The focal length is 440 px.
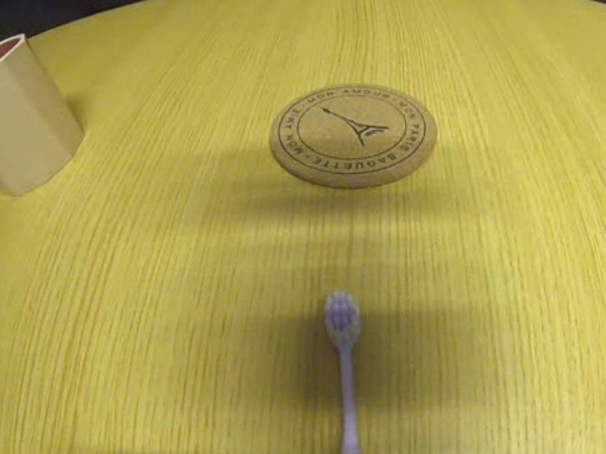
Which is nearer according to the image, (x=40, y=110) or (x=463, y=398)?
(x=463, y=398)

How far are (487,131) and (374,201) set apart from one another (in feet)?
0.30

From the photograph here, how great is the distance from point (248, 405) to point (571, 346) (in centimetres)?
14.1

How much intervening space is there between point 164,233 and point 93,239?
0.157 feet

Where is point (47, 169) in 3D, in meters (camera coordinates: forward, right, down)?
(0.264, -0.179, -0.054)

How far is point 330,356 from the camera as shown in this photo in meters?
0.17

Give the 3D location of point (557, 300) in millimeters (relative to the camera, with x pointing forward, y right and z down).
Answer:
(165, 113, 33)

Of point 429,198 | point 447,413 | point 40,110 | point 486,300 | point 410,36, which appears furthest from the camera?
point 410,36

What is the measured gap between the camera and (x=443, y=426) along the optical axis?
0.462ft

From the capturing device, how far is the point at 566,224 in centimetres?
18.9

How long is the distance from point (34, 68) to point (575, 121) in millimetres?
346

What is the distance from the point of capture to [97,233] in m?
0.23

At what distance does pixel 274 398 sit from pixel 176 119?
220 millimetres

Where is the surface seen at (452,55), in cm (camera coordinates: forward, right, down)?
(29.3, 10.8, -15.4)

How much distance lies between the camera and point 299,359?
168 millimetres

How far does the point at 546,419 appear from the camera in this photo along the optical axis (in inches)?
5.29

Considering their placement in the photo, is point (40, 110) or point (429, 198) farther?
point (40, 110)

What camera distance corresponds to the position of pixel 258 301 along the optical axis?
18.8 cm

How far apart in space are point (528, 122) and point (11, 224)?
349 millimetres

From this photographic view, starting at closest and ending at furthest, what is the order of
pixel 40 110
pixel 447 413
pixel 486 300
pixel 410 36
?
pixel 447 413 → pixel 486 300 → pixel 40 110 → pixel 410 36

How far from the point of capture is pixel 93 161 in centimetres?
27.4

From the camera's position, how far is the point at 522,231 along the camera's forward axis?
19.1 cm

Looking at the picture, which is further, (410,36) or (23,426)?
(410,36)
